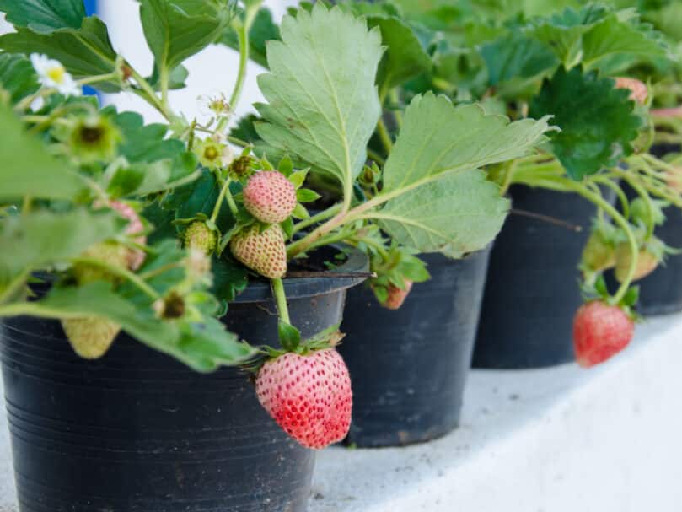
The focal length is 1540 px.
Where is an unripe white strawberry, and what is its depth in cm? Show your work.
Location: (261, 250)
Edges: (235, 236), (287, 265)
Size in the image = √((287 - 235)² + (265 - 236)²) = 60 px
Actual size ≈ 2.3 cm
Distance from the camera = focal length × actual size / size in the image = 1540 × 2.3 / 60 = 59.0 cm
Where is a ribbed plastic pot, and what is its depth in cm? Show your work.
Location: (414, 354)
Edges: (372, 445), (475, 252)
Size in the image = √((475 - 372)² + (445 - 252)²) = 219 px
Actual size ≈ 11.8 cm
Distance from the camera = focal length × actual size / size in the image = 1540 × 11.8 / 219 = 83.0 cm
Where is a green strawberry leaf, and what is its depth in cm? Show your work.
Location: (145, 324)
Edges: (0, 306), (254, 352)
Size in the image = √((254 - 0)² + (352 - 306)²) = 258 px
Actual size ≈ 7.7 cm
Distance from the camera = focal length × actual size / size in the image = 1540 × 7.7 / 258 = 46.0 cm
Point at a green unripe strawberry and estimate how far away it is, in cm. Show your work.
Location: (90, 335)
Edges: (63, 331), (115, 337)
Size in the image = √((115 - 63)² + (337 - 331)²) = 52 px
Actual size ≈ 1.7 cm
Distance from the camera = focal length × actual size / size in the image = 1540 × 1.7 / 52 = 50.3 cm
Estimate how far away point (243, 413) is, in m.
0.618
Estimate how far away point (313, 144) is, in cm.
63.3
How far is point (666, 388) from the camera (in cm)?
110.0
